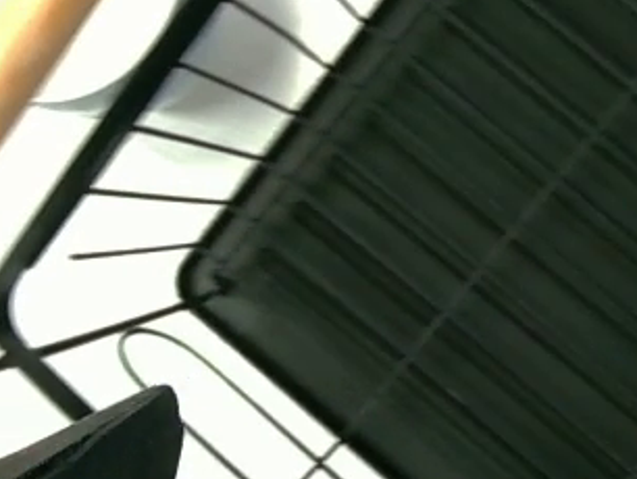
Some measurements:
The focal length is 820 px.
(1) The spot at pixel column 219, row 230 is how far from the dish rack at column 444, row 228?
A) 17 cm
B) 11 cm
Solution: B
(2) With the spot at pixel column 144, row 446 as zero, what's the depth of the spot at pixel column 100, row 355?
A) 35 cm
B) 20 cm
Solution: A
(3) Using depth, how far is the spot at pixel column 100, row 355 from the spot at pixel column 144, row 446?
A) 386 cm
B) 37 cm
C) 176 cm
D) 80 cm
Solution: B
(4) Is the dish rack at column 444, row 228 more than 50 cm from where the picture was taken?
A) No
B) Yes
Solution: A
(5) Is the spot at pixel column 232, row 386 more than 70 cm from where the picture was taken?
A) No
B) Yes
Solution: A
